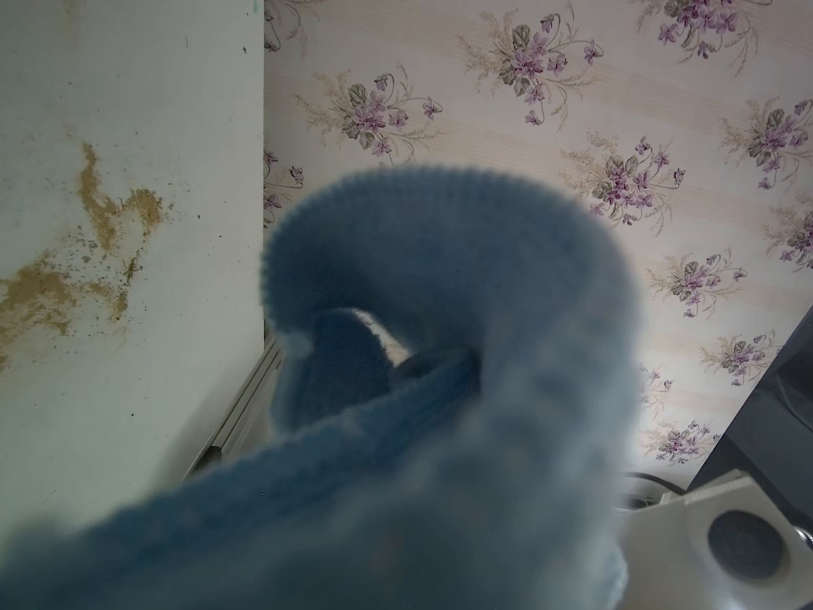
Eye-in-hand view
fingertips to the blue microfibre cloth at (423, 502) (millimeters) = 22
